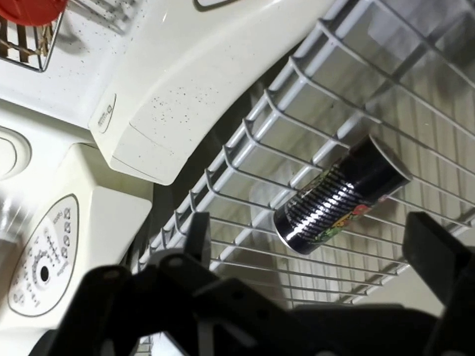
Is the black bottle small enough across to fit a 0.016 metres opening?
No
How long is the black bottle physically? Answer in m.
The estimated length of the black bottle is 0.094 metres.
